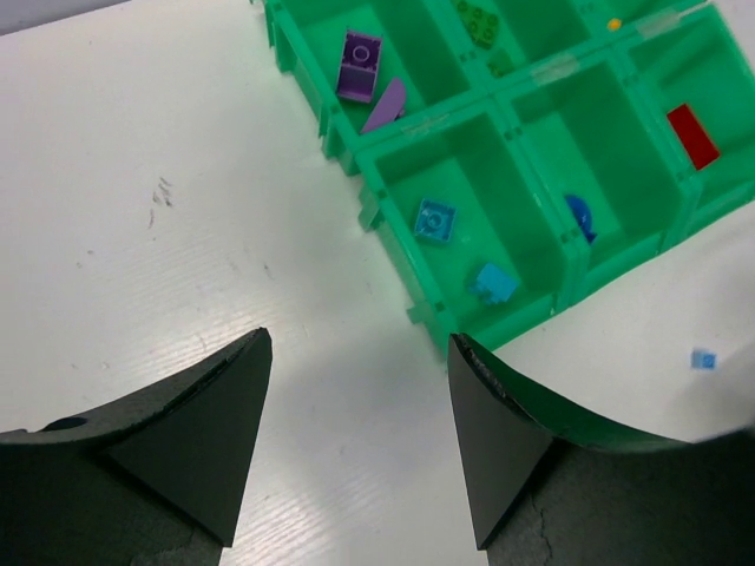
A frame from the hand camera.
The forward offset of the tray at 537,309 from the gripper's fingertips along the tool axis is 14.4 cm.
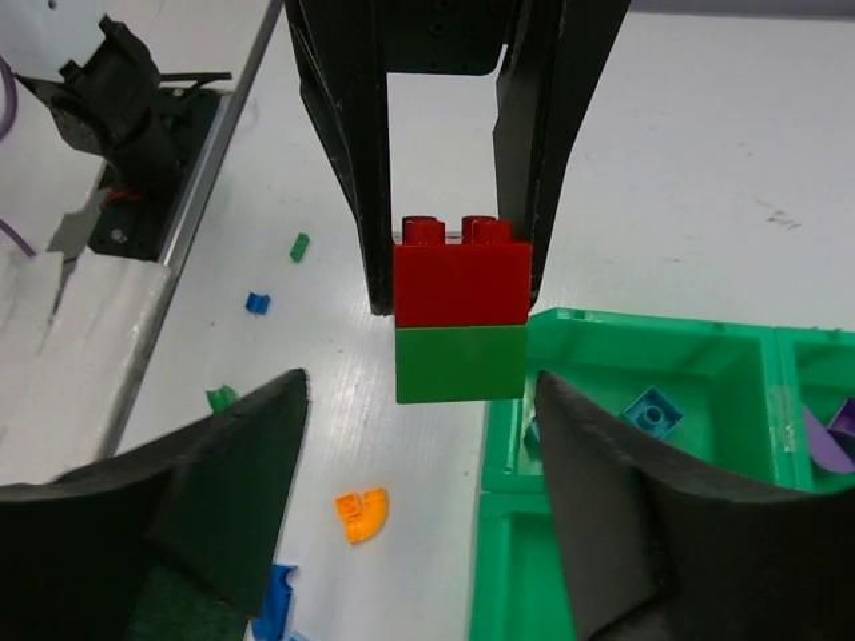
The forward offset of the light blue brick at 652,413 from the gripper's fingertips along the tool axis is 11.1 cm.
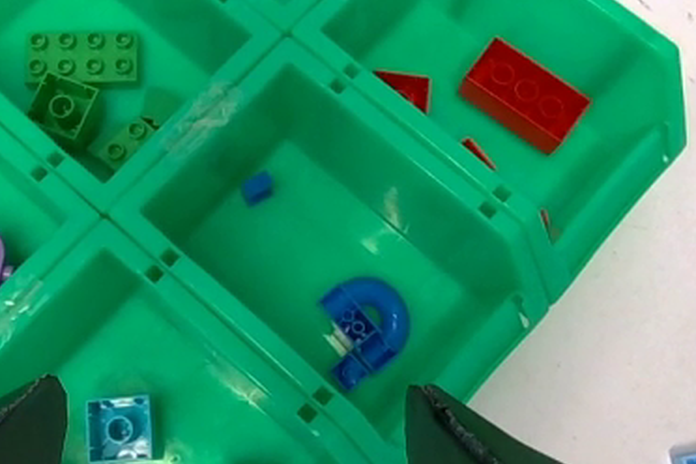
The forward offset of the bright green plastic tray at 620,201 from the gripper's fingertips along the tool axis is 19.7 cm.
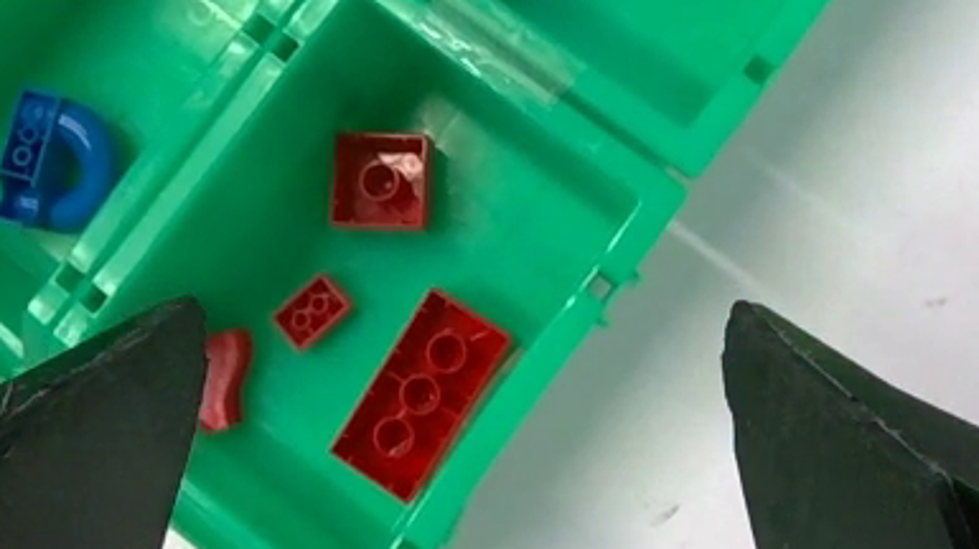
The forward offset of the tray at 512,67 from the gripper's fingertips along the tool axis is 12.5 cm.
